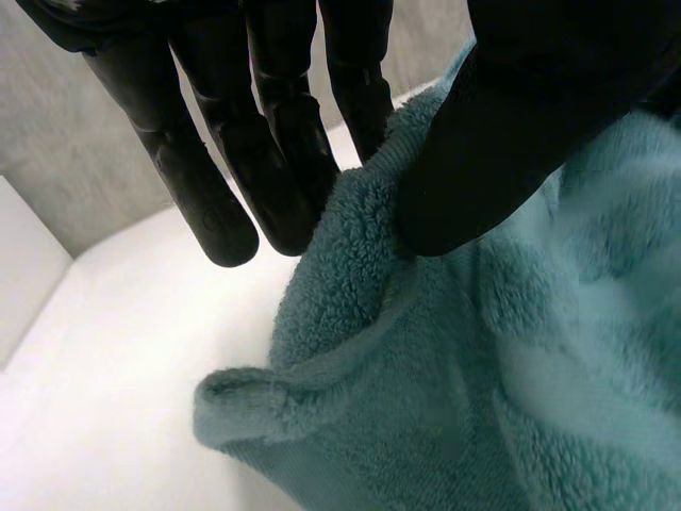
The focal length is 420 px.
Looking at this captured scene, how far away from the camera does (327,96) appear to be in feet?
2.051

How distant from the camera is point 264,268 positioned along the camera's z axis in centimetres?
34.7

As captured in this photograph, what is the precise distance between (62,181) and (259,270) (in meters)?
0.404

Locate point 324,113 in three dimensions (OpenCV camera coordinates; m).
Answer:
(-0.027, -0.221, 0.633)

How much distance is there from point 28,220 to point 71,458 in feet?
1.401

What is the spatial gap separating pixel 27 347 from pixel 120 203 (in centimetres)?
26.5

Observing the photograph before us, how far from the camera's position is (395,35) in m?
0.621

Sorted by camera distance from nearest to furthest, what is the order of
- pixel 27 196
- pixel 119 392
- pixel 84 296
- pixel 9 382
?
1. pixel 119 392
2. pixel 9 382
3. pixel 84 296
4. pixel 27 196

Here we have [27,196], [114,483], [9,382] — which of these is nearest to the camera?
[114,483]

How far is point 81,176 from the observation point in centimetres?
57.4

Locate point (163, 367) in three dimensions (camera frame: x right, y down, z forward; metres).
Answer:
(-0.117, 0.072, 0.274)

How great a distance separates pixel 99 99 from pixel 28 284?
0.829 ft

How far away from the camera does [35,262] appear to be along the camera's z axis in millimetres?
507

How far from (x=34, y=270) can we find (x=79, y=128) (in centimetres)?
19.7

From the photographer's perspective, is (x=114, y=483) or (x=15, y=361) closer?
(x=114, y=483)

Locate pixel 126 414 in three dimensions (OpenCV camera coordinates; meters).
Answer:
(-0.128, 0.093, 0.247)

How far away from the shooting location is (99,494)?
0.665 feet

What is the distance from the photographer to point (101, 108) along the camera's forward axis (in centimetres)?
54.9

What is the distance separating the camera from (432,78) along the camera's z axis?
0.662m

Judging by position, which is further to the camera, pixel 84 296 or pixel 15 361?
pixel 84 296

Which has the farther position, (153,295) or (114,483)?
(153,295)

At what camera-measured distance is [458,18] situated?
63.8cm

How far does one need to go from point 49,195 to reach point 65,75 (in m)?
0.162
